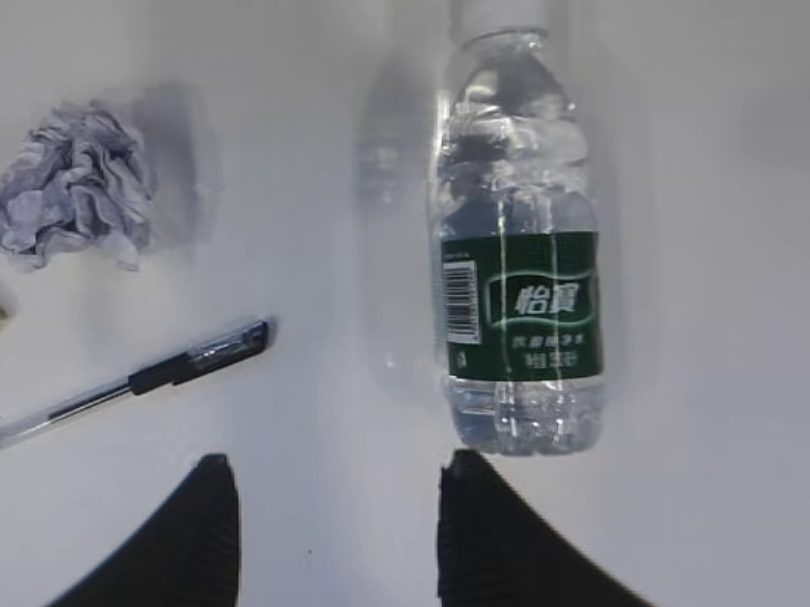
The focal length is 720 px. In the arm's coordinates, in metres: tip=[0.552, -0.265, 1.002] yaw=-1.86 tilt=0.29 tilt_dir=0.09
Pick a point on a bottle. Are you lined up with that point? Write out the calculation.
Bottle: at (510, 202)
Going straight down, the gripper lands at: (378, 306)
Offset right in the image ≈ 0.050 m
Offset up in the image ≈ 0.046 m
Image right, in the arm's axes = (cos(yaw), sin(yaw)) = (cos(-1.86), sin(-1.86)) = (-0.285, -0.958)
Image up, in the arm's axes = (-sin(yaw), cos(yaw)) = (0.958, -0.285)
Move = offset right × image right + offset up × image up = 0.050 × (-0.285, -0.958) + 0.046 × (0.958, -0.285) = (0.030, -0.061) m
New position = tip + move = (0.552, -0.265) + (0.030, -0.061) = (0.582, -0.326) m
Distance to move = √(0.030² + (-0.061)²) = 0.068 m
Lined up (within 0.02 m)? 0.068 ≥ 0.02, so no
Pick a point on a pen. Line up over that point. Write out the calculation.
Pen: at (236, 348)
Going straight down, the gripper lands at: (378, 306)
Offset right in the image ≈ -0.064 m
Offset up in the image ≈ -0.018 m
Image right, in the arm's axes = (cos(yaw), sin(yaw)) = (cos(-1.86), sin(-1.86)) = (-0.285, -0.958)
Image up, in the arm's axes = (-sin(yaw), cos(yaw)) = (0.958, -0.285)
Move = offset right × image right + offset up × image up = -0.064 × (-0.285, -0.958) + (-0.018) × (0.958, -0.285) = (0.001, 0.066) m
New position = tip + move = (0.552, -0.265) + (0.001, 0.066) = (0.553, -0.199) m
Distance to move = √(0.001² + 0.066²) = 0.066 m
Lined up before moving (within 0.02 m)? 0.066 ≥ 0.02, so no
